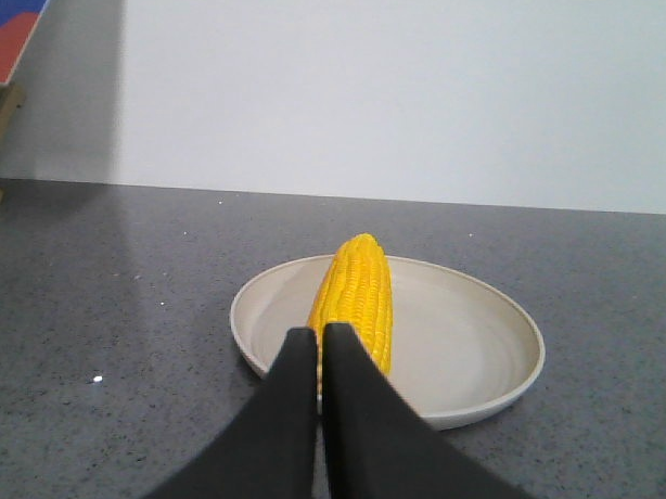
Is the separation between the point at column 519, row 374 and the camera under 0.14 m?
No.
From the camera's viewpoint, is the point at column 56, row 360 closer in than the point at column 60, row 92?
Yes.
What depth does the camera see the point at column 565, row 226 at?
Close to 0.626 m.
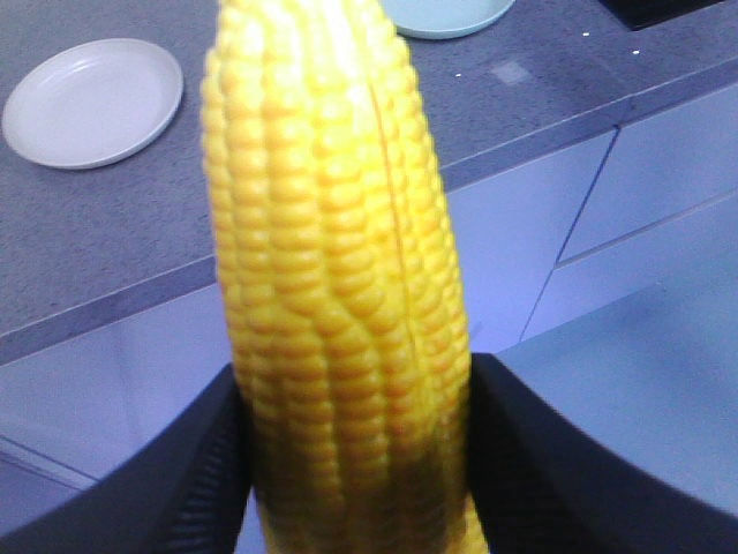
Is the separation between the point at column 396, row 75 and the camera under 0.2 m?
Yes.
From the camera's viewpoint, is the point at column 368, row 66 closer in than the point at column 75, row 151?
Yes.
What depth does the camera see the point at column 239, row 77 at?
Close to 0.086 m.
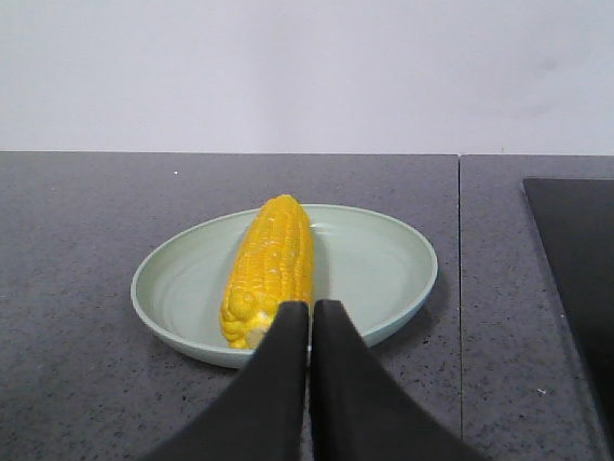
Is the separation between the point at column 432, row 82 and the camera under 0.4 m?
No.
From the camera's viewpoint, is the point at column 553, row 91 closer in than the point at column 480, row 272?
No.
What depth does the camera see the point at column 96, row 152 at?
Close to 0.765 m.
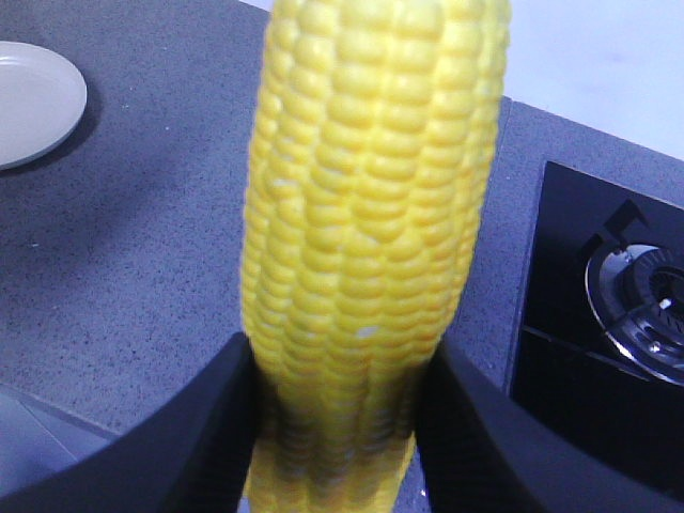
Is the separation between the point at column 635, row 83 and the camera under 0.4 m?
No.
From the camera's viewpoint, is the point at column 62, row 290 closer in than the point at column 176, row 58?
Yes.
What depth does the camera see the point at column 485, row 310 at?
Close to 0.493 m.
